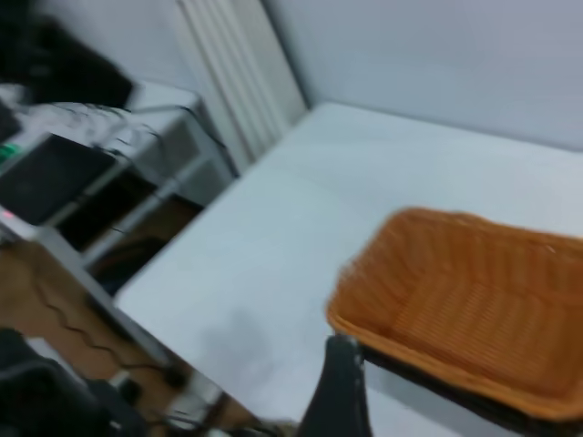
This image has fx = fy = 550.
Please report the distance between the lens and the surface at (x=277, y=126).
[a] 125 cm [b] 58 cm

[a]

Could you estimate how far the surface at (x=355, y=393) is from the camera?
[a] 10 cm [b] 7 cm

[a]

Measure the surface at (x=311, y=310) to the surface at (x=355, y=393), straight line.
[a] 36 cm [b] 74 cm

[b]

Is the surface at (x=398, y=278) nearer the camera than the surface at (x=305, y=293) is?
[a] Yes [b] No

[a]

Who's farther from the camera here, the surface at (x=311, y=310) or the surface at (x=383, y=105)?
[a] the surface at (x=383, y=105) [b] the surface at (x=311, y=310)

[a]

